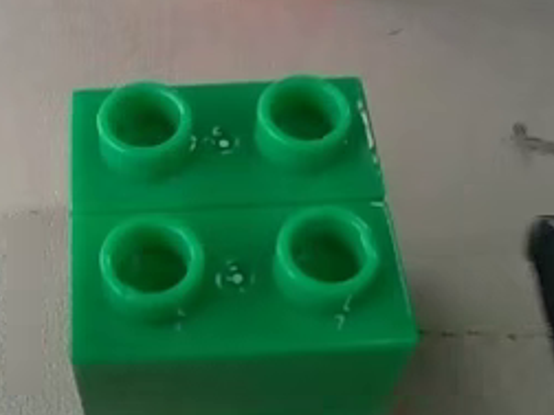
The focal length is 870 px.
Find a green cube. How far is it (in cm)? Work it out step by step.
Pixel: (242, 330)
Edges: (70, 282), (397, 263)
Size in the image = √((397 − 70)² + (282 − 263)²) = 328 px
Physical size ≈ 3.2 cm
Depth = focal length × physical size ÷ size in the image = 870 × 3.2 ÷ 328 = 8.5 cm
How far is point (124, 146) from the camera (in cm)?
8.9
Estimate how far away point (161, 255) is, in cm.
8.7
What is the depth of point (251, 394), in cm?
8.9
